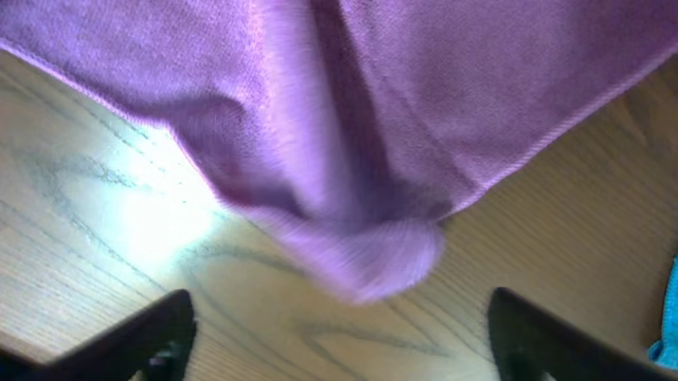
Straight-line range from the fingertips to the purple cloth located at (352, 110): 116 mm.
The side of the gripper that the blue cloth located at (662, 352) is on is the right.
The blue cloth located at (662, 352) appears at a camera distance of 237 mm.
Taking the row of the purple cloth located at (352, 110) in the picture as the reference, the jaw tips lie below it.
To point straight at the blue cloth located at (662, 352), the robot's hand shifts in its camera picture down.
